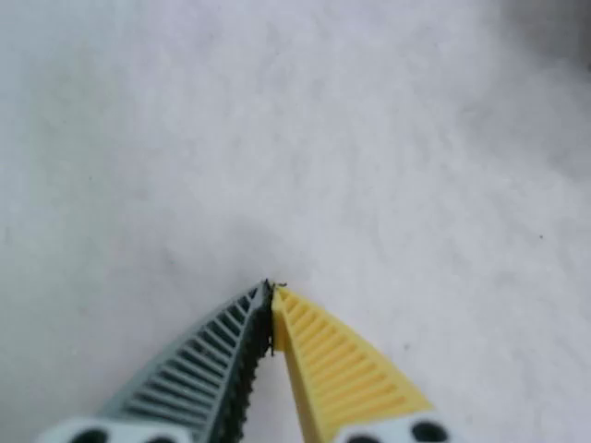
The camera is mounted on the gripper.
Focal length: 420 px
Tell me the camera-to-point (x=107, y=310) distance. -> Estimated at 139 mm.
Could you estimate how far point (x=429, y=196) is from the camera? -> 138 mm from the camera.
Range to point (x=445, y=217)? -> Depth: 137 mm.
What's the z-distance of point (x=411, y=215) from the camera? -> Its depth is about 138 mm.
